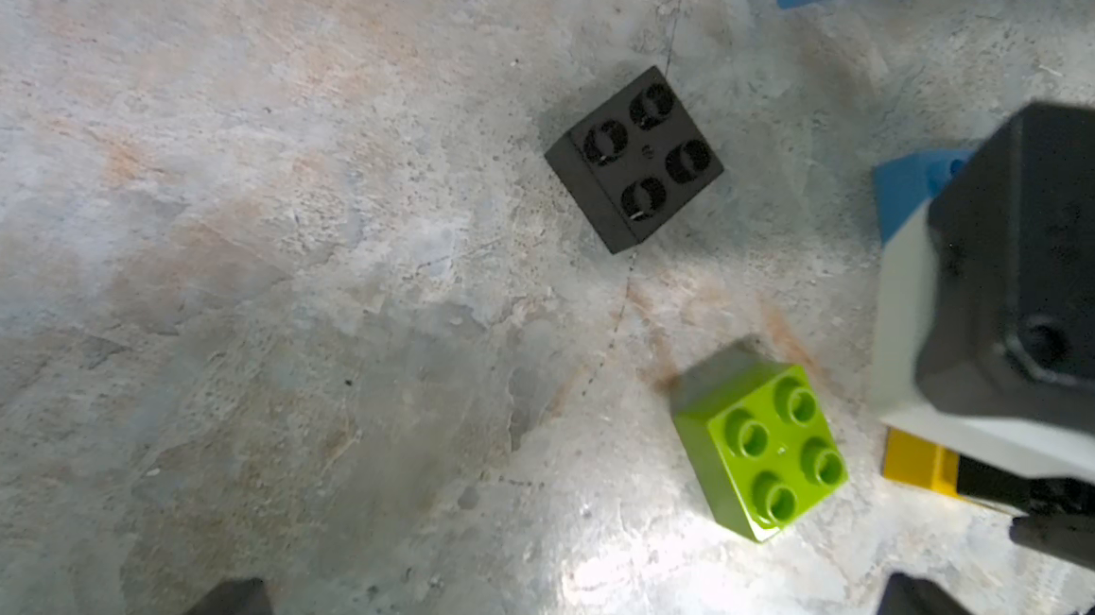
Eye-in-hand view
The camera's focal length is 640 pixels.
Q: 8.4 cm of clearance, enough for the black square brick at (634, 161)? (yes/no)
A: yes
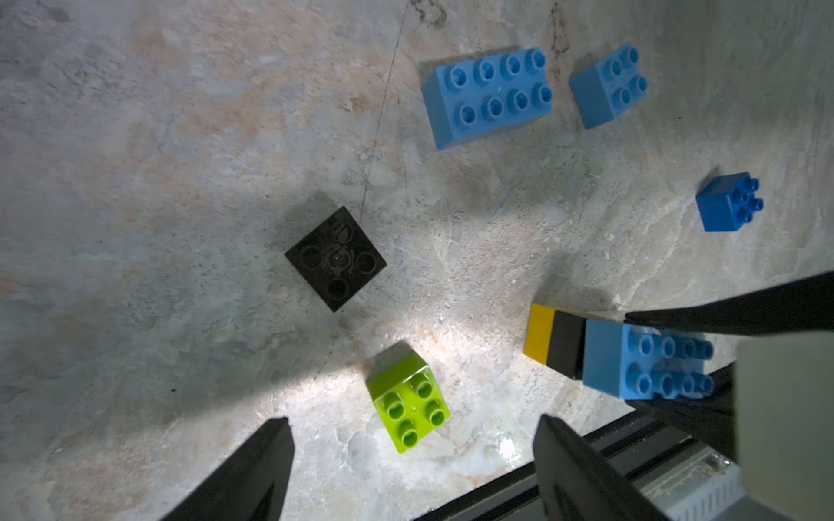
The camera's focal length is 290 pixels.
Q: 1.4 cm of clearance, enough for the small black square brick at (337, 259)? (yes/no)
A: no
